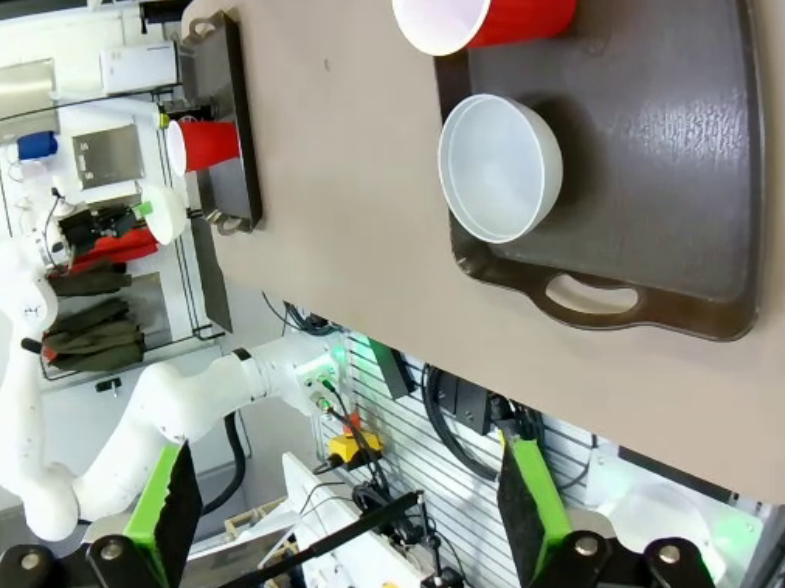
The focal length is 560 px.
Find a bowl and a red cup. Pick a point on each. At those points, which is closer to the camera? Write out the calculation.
Bowl: pixel (497, 154), depth ≈ 45.1 cm
Red cup: pixel (200, 146), depth ≈ 90.6 cm
Compare the depths: 45.1 < 90.6
Closer: bowl
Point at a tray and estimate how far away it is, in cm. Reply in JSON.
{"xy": [649, 92], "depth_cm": 32.0}
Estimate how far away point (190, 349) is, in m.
4.414
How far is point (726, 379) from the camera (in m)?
0.322
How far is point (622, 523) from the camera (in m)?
0.525
